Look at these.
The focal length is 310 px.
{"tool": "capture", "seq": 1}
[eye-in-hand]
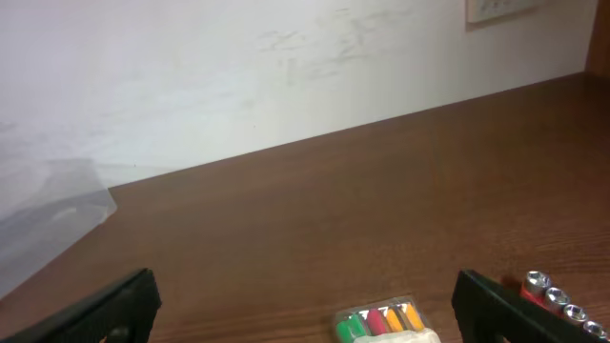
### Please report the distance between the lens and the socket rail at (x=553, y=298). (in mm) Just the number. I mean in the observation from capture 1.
218

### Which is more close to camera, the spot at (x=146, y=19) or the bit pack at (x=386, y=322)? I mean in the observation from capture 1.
bit pack at (x=386, y=322)

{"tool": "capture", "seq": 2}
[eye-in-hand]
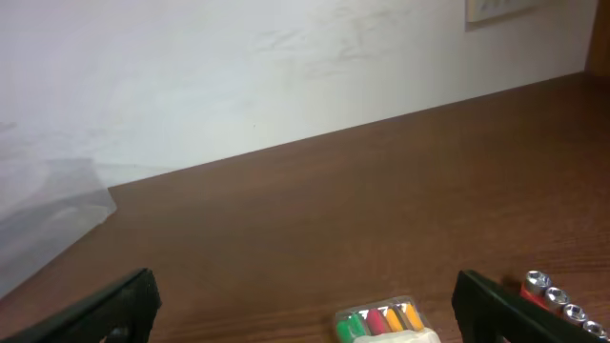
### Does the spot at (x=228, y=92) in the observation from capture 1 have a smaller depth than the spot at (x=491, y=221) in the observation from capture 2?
no

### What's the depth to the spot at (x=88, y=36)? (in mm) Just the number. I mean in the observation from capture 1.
519

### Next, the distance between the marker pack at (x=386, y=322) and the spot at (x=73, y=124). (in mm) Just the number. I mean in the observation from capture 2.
650

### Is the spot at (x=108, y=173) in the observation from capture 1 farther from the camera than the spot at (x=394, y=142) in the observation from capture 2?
yes

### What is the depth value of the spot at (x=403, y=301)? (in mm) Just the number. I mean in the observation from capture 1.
272

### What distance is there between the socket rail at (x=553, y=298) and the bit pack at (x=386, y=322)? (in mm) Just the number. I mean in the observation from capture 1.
119

